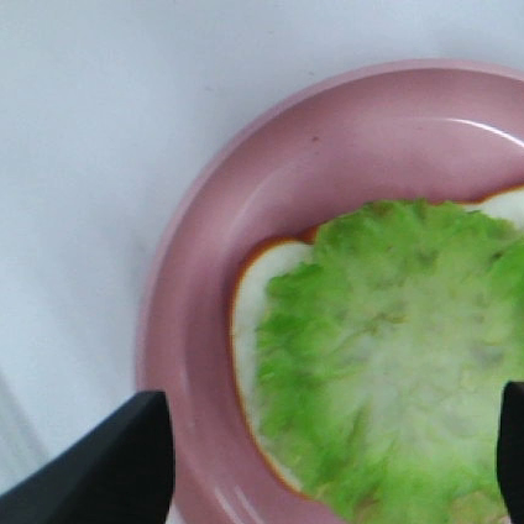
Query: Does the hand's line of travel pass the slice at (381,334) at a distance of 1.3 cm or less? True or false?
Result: false
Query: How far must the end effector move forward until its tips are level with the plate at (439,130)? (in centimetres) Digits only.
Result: 12.6
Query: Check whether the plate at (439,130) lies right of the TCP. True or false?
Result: true
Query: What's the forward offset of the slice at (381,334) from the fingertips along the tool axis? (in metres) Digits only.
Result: 0.081
